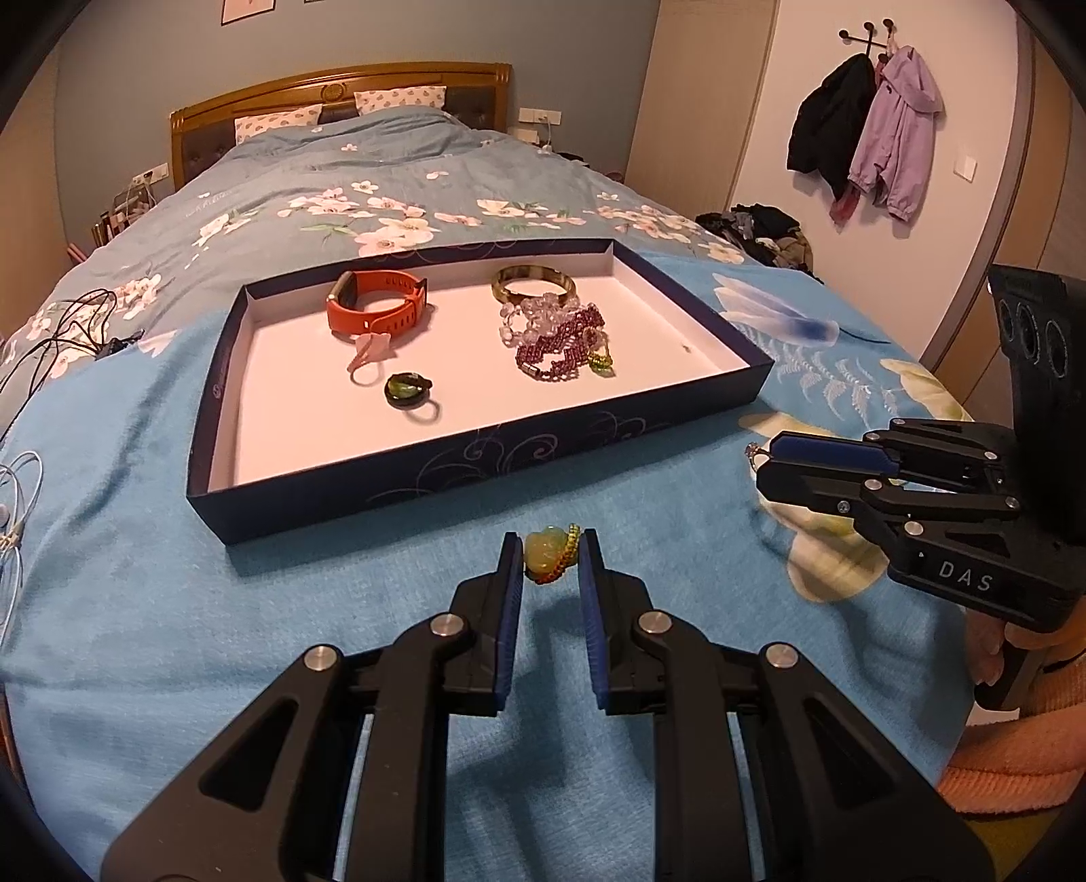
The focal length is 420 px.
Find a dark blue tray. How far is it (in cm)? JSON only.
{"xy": [476, 469], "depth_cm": 16.5}
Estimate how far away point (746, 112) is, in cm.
134.7
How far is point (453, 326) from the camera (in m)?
0.25
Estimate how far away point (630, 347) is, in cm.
26.1
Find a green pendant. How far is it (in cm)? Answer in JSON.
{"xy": [547, 553], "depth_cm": 12.2}
